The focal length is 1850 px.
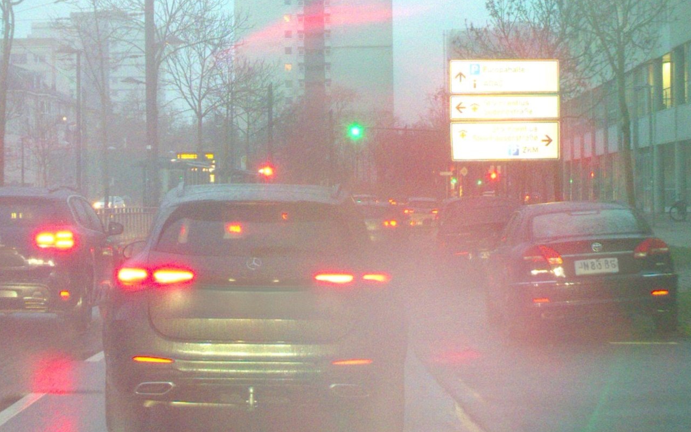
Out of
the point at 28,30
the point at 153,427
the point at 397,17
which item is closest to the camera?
the point at 153,427

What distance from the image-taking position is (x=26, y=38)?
34.8 meters

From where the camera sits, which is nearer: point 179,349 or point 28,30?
point 179,349

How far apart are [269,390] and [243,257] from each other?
0.76 metres

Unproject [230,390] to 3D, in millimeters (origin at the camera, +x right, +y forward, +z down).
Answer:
(-650, 10466, 982)

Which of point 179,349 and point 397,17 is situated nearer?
point 179,349

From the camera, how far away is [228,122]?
10489 millimetres

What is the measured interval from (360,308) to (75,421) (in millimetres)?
1732

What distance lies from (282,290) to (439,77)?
36.2 metres

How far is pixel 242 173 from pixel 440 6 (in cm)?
3628

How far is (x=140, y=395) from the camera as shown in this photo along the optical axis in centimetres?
1035

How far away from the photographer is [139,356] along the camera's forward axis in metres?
10.4

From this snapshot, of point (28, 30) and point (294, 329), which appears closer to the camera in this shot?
point (294, 329)

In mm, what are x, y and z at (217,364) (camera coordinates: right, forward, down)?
(-723, 10421, 834)

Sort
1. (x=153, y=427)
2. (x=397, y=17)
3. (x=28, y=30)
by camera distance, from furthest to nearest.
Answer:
1. (x=397, y=17)
2. (x=28, y=30)
3. (x=153, y=427)

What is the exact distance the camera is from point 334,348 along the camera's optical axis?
34.2 ft

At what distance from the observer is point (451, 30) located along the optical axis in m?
46.3

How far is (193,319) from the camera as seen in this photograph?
1047 cm

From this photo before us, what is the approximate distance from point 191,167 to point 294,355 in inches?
47.4

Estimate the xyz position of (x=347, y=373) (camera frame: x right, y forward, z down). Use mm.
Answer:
(12, 10425, 879)

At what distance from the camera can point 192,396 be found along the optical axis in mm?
10456

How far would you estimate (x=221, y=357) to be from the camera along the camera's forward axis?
10.4 m

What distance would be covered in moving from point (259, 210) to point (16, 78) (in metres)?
24.7
